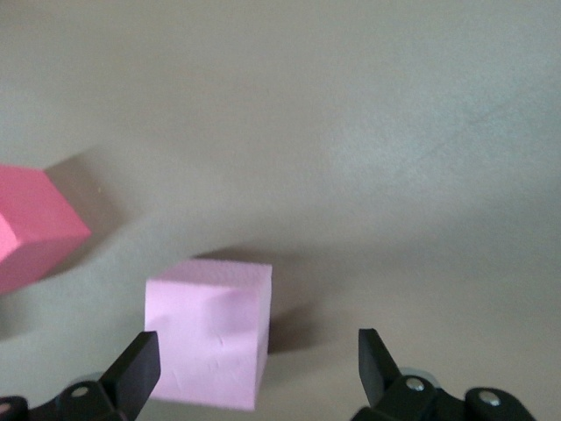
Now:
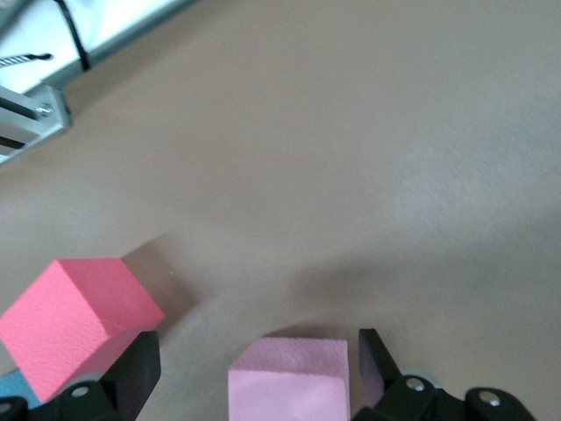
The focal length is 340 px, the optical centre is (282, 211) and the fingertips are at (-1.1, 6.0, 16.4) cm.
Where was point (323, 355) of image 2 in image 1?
[245, 275]
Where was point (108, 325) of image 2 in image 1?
[21, 234]
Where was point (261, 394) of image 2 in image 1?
[178, 304]
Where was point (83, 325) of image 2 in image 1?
out of view
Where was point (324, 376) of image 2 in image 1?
[240, 291]
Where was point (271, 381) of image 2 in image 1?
[188, 292]
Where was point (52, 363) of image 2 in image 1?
out of view
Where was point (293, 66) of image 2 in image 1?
out of view
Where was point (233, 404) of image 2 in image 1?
[149, 312]
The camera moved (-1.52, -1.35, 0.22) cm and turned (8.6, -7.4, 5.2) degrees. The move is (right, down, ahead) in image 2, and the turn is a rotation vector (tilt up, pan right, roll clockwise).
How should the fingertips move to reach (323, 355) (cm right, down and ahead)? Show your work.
Same point in image 1: (245, 275)
Lens distortion: small
With the camera's turn undone = (245, 275) rotated by (-8.6, 7.4, -5.2) degrees = (297, 331)
Shift in x = 297 - 323 = -26 px
Pixels from centre = 297 - 282 = 15 px
Depth = (focal length * move right - pixels from centre * move ahead) / shift = (340 * (-1.52) - 15 * 0.22) / (-26) = (-516.8 - 3.3) / (-26) = -520.1 / (-26) = 20.0 cm
Right of the camera = (x - centre x) * depth / focal length = (323 - 282) * 20.0 / 340 = 2.4 cm
Down from the camera = (y - centre y) * depth / focal length = (355 - 211) * 20.0 / 340 = 8.5 cm
From the fingertips = (right, down, depth) - fingertips = (2.4, 8.5, 20.0) - (-1.1, 6.0, 16.4) = (3.5, 2.5, 3.6) cm
Between the fingers? no
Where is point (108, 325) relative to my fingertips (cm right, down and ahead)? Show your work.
Same point in image 1: (21, 234)
Lens distortion: small
With the camera's turn undone = (21, 234) rotated by (-8.6, 7.4, -5.2) degrees = (84, 303)
Shift in x = 84 - 108 = -24 px
Pixels from centre = 84 - 282 = -198 px
Depth = (focal length * move right - pixels from centre * move ahead) / shift = (340 * (-1.52) - (-198) * 0.22) / (-24) = (-516.8 - (-43.56)) / (-24) = -473.24 / (-24) = 19.7 cm
Right of the camera ~ -10.2 cm
Down from the camera ~ 6.7 cm
From the fingertips = (right, down, depth) - fingertips = (-10.2, 6.7, 19.7) - (-1.1, 6.0, 16.4) = (-9.1, 0.7, 3.3) cm
Between the fingers? no
